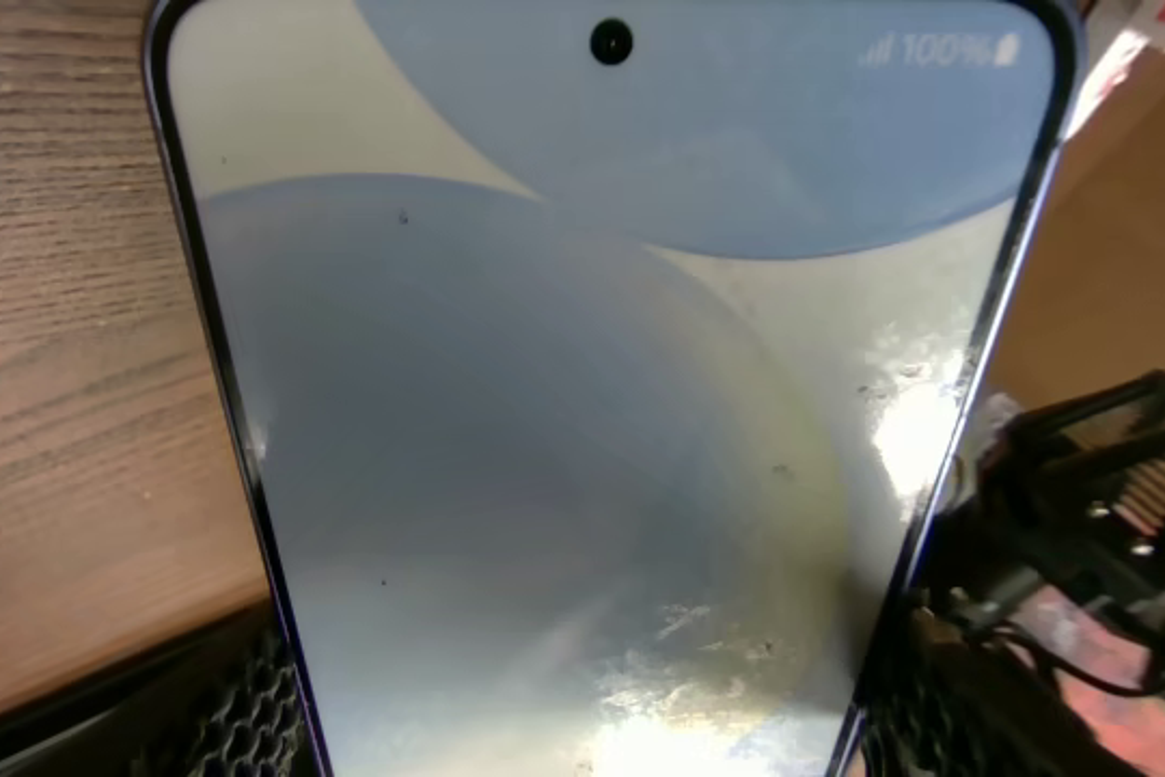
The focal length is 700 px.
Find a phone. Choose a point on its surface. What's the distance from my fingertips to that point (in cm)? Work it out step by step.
Where the fingertips would meet: pixel (549, 637), depth: about 9.5 cm
Phone: pixel (605, 236), depth: about 6.2 cm
Ahead = object depth - fingertip depth = 6.2 - 9.5 = -3.3 cm
Right of the fingertips: about 0.5 cm
Down from the fingertips: about -4.7 cm
Total distance = sqrt(ahead^2 + right^2 + down^2) = sqrt((-3.3)^2 + 0.5^2 + (-4.7)^2) = 5.8 cm
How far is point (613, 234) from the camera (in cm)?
6.2
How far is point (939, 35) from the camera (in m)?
0.05
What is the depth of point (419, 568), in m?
0.08
